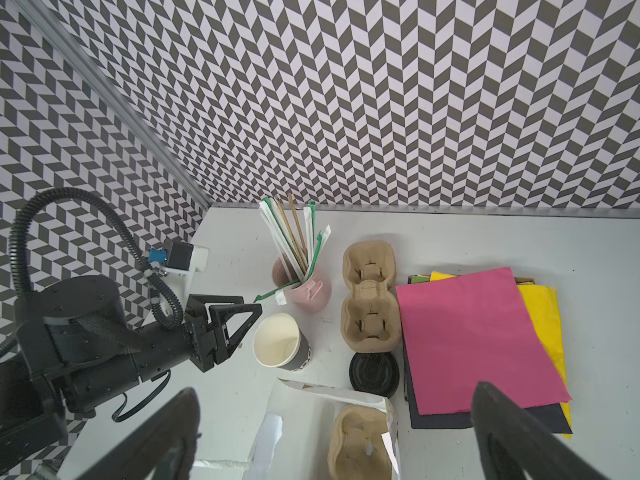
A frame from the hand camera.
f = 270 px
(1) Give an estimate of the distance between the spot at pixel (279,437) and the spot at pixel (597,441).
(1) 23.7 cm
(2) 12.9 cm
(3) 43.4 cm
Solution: 3
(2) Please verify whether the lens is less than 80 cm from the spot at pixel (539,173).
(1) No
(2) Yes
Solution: 2
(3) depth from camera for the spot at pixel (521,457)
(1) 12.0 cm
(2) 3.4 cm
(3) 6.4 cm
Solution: 3
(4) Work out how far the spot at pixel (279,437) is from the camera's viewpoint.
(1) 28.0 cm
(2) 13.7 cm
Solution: 1
